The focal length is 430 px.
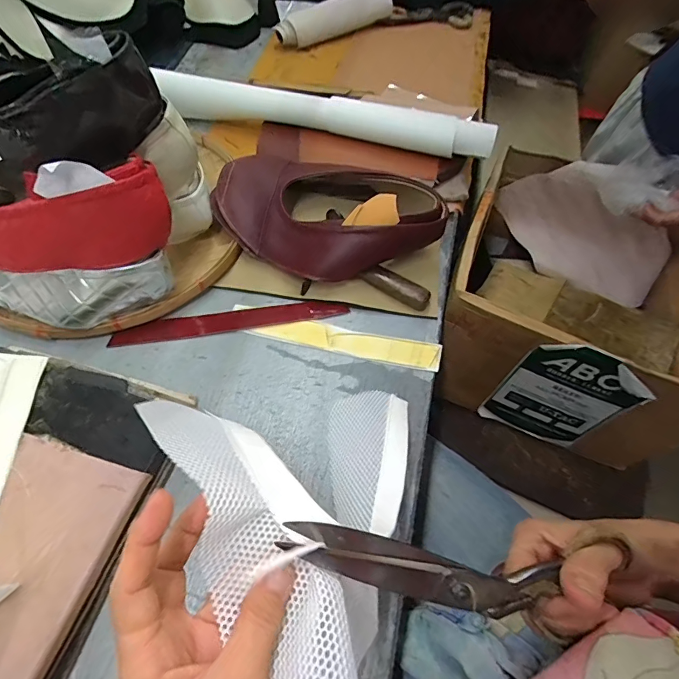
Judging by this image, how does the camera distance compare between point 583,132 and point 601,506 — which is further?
point 583,132

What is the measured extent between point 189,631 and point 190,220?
0.411m

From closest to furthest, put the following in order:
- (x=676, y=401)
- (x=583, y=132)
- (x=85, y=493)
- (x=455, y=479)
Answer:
(x=85, y=493), (x=676, y=401), (x=455, y=479), (x=583, y=132)

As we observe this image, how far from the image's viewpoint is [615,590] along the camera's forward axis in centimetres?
29.9

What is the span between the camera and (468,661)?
353 millimetres

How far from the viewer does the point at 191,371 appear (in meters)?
0.460

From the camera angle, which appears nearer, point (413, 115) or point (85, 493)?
point (85, 493)

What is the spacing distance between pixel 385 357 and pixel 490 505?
0.230m

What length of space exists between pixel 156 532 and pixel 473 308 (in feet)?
1.287

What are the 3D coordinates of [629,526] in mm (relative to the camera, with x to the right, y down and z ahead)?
(208, 134, 309)

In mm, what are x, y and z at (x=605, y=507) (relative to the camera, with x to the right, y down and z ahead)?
(373, 236, 604)

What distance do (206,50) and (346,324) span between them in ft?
2.120

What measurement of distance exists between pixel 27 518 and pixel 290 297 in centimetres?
31.7

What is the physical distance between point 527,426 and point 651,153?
42.2 centimetres

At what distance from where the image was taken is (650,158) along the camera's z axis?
59.8cm

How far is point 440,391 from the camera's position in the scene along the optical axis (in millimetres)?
650

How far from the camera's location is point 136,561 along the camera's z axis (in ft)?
0.703

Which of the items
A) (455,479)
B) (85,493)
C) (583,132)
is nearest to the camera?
(85,493)

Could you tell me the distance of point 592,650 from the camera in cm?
25.8

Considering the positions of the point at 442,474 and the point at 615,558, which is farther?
the point at 442,474

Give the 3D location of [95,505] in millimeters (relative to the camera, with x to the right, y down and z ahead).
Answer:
(-197, 134, 348)

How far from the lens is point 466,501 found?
20.77 inches

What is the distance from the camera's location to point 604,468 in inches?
24.40
